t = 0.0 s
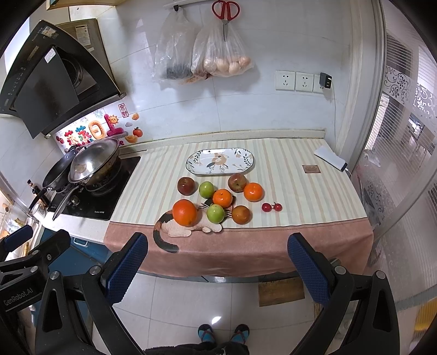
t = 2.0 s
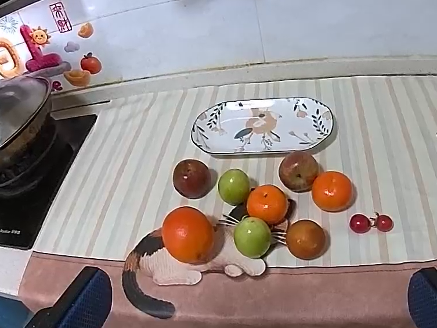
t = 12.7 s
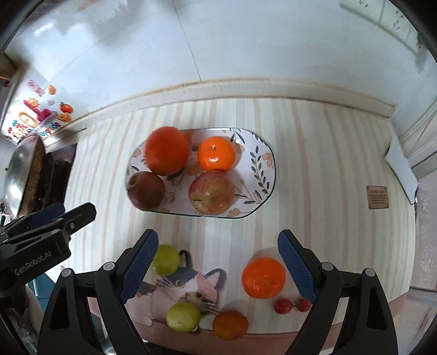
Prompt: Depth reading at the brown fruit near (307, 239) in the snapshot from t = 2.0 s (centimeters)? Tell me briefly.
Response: 48.4 cm from the camera.

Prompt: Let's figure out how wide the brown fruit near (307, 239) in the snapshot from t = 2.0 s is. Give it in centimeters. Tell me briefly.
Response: 6.2 cm, roughly.

